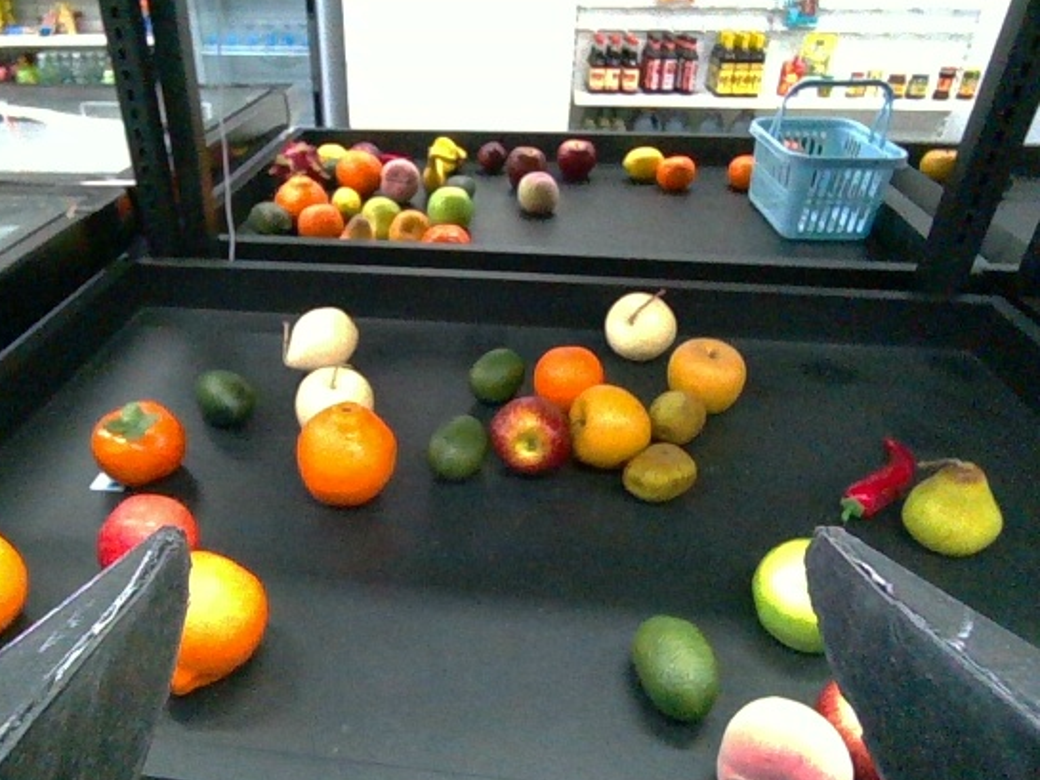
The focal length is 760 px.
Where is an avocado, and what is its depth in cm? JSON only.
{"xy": [674, 664], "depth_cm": 52.0}
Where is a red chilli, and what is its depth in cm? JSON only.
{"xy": [878, 479], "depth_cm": 72.0}
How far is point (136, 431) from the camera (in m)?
0.731
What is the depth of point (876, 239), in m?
1.330
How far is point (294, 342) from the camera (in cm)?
93.0
